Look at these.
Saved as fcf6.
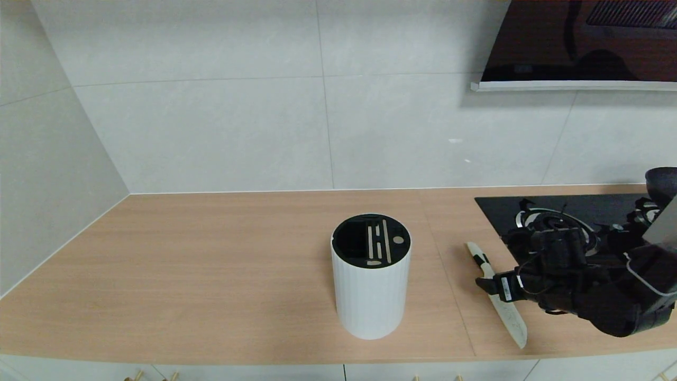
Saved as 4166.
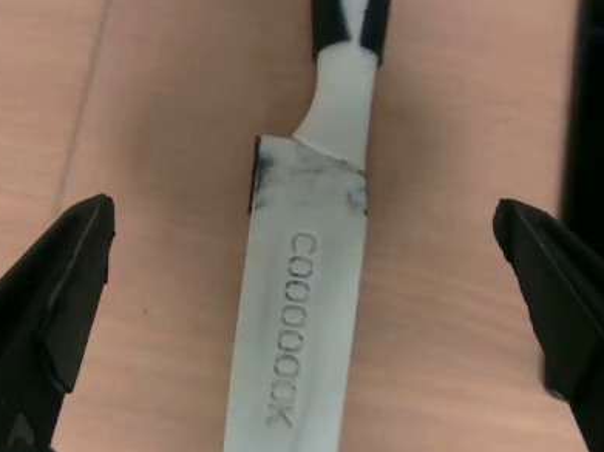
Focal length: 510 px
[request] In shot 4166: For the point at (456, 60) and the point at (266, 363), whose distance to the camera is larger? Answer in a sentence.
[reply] I think the point at (456, 60).
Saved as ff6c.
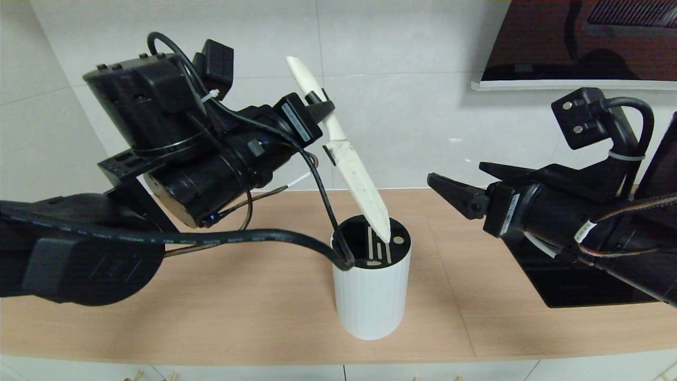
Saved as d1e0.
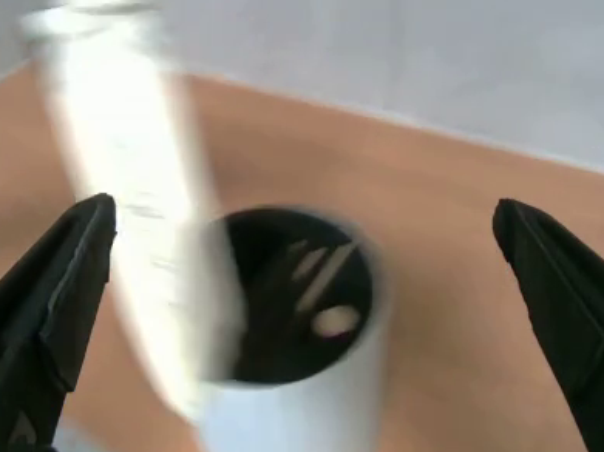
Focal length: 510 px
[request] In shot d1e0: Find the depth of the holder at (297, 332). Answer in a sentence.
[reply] It's roughly 30.3 cm from the lens.
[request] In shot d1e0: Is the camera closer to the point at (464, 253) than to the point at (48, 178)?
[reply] Yes.
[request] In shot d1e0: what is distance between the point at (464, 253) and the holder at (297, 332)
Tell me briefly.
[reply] 35.7 cm or so.
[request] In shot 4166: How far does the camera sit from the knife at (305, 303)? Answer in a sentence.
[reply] The depth is 19.2 cm.
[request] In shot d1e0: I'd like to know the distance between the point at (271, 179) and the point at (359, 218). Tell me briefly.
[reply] Best guess: 15.6 cm.
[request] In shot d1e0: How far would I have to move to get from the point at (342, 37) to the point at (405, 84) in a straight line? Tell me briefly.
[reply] About 11.4 cm.
